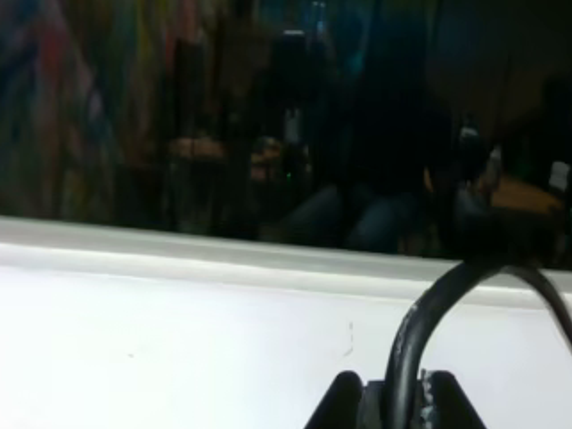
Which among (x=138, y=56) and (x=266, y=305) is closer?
(x=266, y=305)

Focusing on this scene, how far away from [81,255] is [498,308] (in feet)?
1.307

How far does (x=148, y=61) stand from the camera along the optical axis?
2.596ft

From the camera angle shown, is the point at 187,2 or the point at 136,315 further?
the point at 187,2

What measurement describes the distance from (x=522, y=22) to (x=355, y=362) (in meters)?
0.503

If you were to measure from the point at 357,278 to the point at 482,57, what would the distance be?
38.1 centimetres

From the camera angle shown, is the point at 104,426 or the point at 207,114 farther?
the point at 207,114

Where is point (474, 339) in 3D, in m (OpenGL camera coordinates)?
(0.194, -0.129, -0.574)

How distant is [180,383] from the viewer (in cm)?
58.3

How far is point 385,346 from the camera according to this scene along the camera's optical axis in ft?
1.885

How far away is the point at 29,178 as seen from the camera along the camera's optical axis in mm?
835

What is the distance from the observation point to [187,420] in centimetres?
59.2

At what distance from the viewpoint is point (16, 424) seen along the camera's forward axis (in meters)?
0.591

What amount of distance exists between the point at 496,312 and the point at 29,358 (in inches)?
17.38

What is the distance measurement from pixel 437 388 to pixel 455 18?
0.747m

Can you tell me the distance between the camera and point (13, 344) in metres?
0.573

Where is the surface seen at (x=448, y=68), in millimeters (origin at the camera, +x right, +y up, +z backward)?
(217, 196, -748)

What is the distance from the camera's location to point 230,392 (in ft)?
1.921

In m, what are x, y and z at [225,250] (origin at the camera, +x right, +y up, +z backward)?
(-0.055, -0.034, -0.578)

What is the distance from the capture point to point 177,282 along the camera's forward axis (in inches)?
22.07

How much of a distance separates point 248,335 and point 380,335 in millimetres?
128
